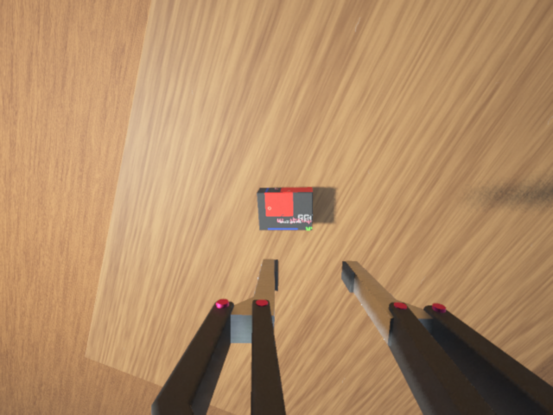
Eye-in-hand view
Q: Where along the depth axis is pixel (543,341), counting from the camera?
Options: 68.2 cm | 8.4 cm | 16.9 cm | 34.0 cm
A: 34.0 cm
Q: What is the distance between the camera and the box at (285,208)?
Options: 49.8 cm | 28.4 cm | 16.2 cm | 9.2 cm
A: 28.4 cm
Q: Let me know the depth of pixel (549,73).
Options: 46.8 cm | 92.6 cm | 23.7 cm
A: 23.7 cm
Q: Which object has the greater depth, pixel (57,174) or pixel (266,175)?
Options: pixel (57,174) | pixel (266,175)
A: pixel (57,174)
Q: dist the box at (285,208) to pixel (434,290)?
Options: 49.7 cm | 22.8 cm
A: 22.8 cm
